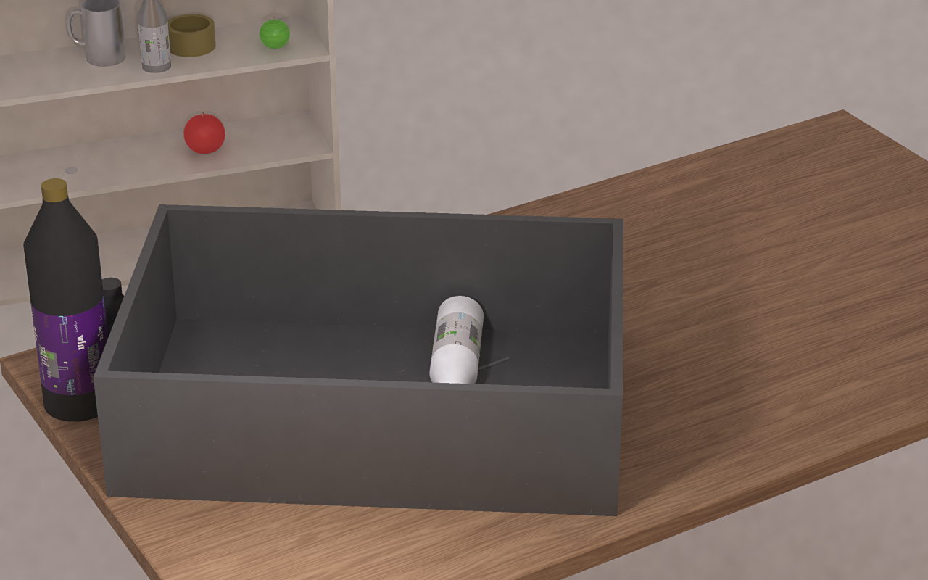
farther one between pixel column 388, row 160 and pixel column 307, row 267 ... Pixel column 388, row 160
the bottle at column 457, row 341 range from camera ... 8.8ft
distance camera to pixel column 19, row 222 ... 14.2ft
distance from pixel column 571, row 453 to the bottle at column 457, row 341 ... 1.0ft
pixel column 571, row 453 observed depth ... 8.0ft
